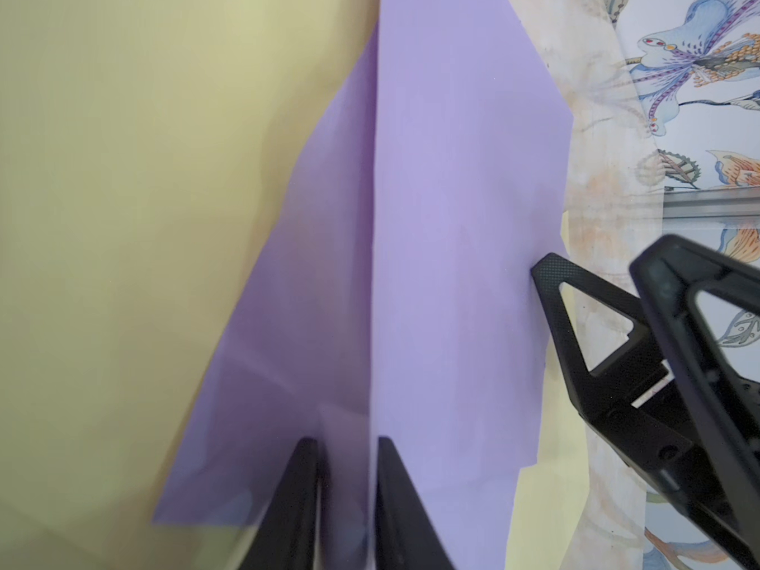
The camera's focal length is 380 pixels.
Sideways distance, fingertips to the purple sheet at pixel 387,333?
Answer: Right 0.5 inches.
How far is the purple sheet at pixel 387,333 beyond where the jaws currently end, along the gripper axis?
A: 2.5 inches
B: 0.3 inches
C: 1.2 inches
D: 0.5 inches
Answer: C: 1.2 inches
